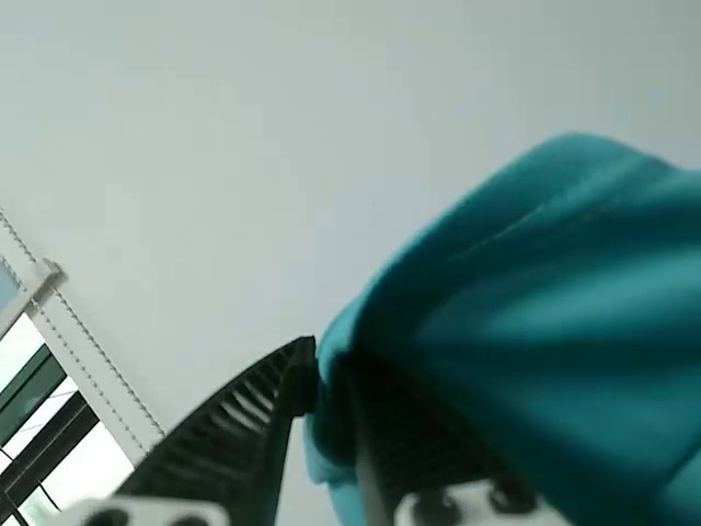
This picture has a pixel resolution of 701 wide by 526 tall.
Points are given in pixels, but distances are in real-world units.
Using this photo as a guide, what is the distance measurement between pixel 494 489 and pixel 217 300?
0.410 meters

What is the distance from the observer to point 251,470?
8.5 cm

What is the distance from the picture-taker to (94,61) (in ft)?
1.714

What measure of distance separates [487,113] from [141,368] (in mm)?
395

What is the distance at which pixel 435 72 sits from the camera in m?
0.397

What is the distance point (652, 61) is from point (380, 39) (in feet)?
0.667

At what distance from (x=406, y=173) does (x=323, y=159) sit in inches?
2.99

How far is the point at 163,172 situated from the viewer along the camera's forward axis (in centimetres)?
48.7

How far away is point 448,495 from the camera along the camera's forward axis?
7.5 cm

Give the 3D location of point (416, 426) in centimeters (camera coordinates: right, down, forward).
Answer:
(1.3, 3.2, 9.7)

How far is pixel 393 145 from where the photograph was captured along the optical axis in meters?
0.406

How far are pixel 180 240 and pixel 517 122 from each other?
0.319 meters

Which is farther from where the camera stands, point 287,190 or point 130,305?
point 130,305

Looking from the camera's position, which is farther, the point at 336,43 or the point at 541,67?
the point at 336,43

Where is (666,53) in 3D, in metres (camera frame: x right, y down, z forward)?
(0.221, -0.146, 0.343)

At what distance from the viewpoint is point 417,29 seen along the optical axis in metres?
0.404

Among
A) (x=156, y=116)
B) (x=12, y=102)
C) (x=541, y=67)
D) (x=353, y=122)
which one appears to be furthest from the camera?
(x=12, y=102)

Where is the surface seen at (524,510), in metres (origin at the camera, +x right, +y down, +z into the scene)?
(0.026, 0.036, 0.073)

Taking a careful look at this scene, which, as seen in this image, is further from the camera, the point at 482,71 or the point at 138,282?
the point at 138,282

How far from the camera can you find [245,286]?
1.476ft

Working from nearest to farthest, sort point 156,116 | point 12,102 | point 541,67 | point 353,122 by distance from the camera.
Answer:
point 541,67 → point 353,122 → point 156,116 → point 12,102

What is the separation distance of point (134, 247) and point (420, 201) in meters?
0.293

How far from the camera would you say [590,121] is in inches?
13.97
